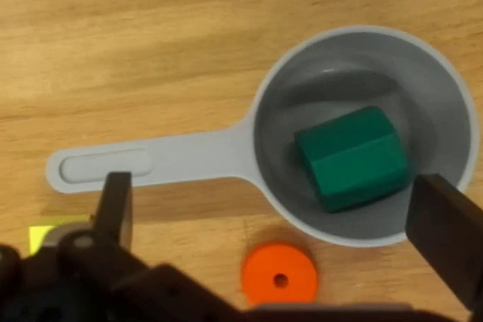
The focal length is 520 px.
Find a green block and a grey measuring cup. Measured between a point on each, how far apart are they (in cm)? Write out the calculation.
Green block: at (353, 157), depth ≈ 21.8 cm
Grey measuring cup: at (178, 159), depth ≈ 20.8 cm
Gap in the image plane ≈ 7.4 cm
Depth gap = 21.8 - 20.8 = 1.0 cm
Total distance = √(gap in the image plane² + depth gap²) = √(7.4² + 1.0²) = 7.5 cm
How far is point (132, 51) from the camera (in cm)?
26.8
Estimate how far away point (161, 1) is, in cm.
26.5
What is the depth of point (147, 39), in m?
0.267
